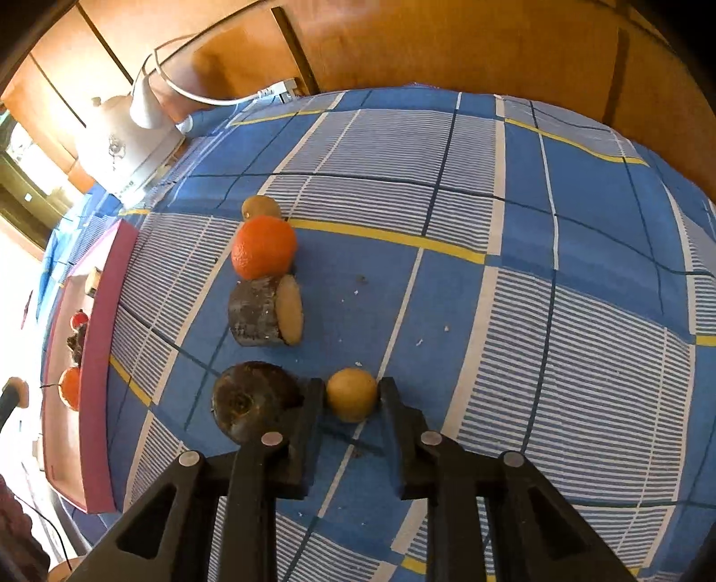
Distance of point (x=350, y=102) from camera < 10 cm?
No.
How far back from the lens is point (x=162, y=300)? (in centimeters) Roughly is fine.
18 cm.
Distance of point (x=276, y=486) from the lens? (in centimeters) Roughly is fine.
6 cm.
